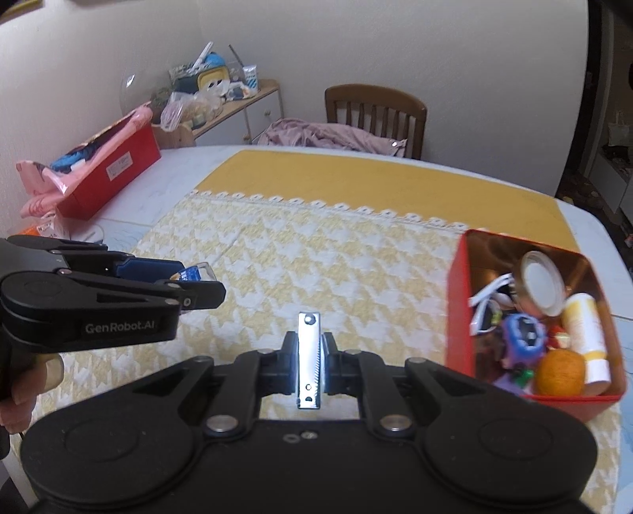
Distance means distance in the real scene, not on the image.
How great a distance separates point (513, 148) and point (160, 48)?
1.447 meters

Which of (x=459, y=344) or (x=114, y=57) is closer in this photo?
(x=459, y=344)

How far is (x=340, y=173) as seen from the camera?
49.3cm

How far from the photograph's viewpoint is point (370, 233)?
379 mm

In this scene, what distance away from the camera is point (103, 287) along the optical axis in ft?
0.372

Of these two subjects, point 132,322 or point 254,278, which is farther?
point 254,278

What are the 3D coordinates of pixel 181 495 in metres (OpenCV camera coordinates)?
(-0.022, 0.038, 0.035)

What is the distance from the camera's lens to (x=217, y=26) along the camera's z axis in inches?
35.66

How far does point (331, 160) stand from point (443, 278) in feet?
1.076

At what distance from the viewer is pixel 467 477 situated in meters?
0.037

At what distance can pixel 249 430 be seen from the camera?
0.055 m

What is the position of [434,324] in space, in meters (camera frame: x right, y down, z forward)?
(0.125, 0.054, 0.276)

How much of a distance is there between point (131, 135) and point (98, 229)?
9.14 inches

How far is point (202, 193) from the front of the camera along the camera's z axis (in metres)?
0.495

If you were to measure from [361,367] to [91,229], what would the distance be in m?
0.620

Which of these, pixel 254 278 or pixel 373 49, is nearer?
pixel 254 278

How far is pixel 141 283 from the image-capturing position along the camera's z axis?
0.429ft

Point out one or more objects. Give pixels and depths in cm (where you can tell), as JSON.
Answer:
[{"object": "orange ball", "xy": [560, 371]}, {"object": "round lid", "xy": [541, 282], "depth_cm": 24.3}, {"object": "red tin box", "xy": [458, 316], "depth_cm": 23.2}, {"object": "silver nail clipper", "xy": [309, 357], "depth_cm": 11.4}]
